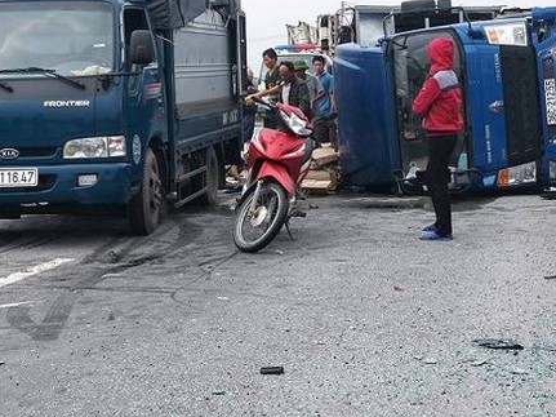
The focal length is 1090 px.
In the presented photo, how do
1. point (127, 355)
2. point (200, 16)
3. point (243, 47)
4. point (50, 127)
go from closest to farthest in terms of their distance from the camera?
point (127, 355), point (50, 127), point (200, 16), point (243, 47)

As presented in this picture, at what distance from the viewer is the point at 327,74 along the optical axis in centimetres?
1839

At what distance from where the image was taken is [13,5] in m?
10.4

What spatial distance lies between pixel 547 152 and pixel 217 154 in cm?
423

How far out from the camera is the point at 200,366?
222 inches

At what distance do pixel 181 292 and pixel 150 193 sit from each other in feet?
10.3

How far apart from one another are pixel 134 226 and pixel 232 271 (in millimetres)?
2340

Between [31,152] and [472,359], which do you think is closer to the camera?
[472,359]

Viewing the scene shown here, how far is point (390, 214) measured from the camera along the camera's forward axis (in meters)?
12.3

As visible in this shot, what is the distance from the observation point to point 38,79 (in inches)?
387

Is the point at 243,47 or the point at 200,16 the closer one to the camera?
the point at 200,16

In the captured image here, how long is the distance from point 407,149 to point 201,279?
6166mm

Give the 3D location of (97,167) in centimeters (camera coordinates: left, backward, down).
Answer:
(161, -979, -37)

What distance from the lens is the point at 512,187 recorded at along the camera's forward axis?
13.8m

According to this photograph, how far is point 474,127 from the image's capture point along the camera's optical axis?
43.4 ft

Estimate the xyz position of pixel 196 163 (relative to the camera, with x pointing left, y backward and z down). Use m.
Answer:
(0.96, -12.91, -0.53)

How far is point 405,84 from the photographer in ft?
45.0

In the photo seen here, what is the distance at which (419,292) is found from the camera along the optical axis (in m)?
7.55

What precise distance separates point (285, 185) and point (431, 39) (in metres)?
4.42

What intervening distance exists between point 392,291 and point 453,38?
6.31 meters

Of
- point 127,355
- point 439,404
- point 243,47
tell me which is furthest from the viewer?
point 243,47

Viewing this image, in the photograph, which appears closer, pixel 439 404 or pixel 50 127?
pixel 439 404

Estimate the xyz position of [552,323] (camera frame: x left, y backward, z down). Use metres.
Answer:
(-1.63, -6.45, 0.68)
